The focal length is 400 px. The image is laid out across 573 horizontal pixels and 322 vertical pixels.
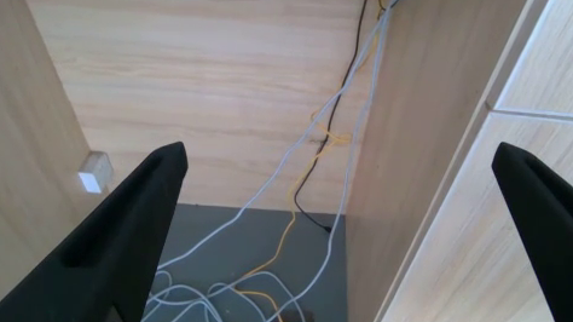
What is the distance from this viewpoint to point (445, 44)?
0.510 metres

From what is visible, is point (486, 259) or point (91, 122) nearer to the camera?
point (486, 259)

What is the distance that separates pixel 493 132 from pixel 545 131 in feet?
0.153

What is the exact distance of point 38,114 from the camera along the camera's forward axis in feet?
3.141

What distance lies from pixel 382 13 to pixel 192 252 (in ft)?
2.712

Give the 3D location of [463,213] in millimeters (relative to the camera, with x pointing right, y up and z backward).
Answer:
(210, -63, -469)

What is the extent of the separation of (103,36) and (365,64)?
1.926 ft

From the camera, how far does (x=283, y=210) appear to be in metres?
1.300

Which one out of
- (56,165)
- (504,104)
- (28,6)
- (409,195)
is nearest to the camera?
(504,104)

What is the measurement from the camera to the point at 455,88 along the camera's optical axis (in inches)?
17.98

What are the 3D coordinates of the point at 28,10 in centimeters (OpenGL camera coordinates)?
(-54.2, 31.7, -90.9)

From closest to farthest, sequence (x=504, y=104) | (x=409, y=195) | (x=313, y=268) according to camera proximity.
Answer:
1. (x=504, y=104)
2. (x=409, y=195)
3. (x=313, y=268)

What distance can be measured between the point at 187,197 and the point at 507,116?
1.097 m

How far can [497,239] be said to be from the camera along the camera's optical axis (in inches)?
19.66

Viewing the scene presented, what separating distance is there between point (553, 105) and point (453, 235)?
211mm

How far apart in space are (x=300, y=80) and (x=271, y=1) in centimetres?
19.2

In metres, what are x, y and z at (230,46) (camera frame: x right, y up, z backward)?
(-0.124, 0.252, -0.926)

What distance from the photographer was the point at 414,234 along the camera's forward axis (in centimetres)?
55.6

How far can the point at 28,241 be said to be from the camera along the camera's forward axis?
95.3 centimetres

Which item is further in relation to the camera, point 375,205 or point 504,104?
point 375,205

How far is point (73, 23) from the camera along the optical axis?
92.8 centimetres

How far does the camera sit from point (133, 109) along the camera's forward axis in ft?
3.542

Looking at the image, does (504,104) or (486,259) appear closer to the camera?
(504,104)
